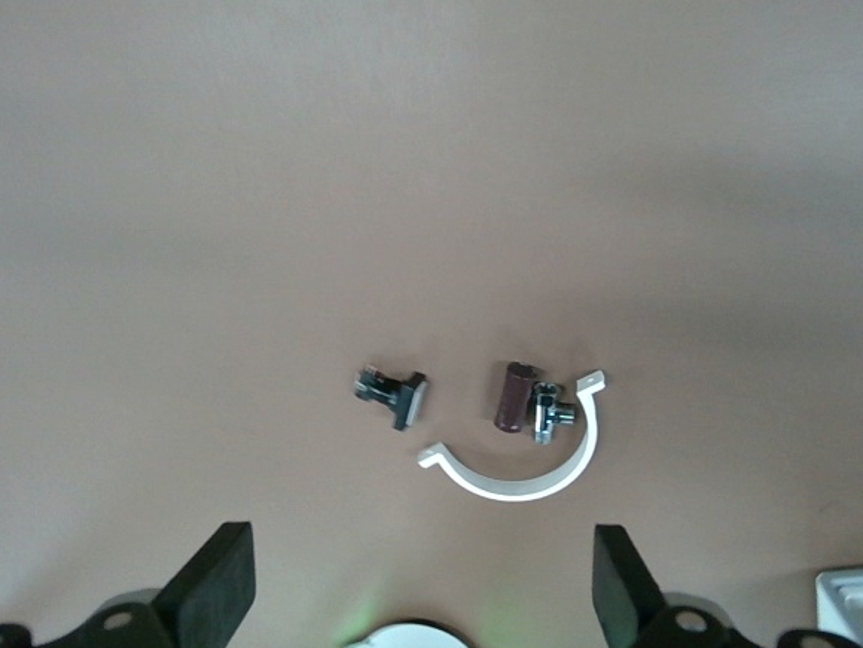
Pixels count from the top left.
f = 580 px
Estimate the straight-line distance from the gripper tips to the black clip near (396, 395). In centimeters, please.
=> 38.7 cm
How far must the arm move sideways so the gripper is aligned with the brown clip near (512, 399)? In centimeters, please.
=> right: 5.8 cm
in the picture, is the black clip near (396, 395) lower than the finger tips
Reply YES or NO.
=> NO
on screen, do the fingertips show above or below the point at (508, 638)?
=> above
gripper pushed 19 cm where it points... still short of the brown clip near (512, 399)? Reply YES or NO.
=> YES
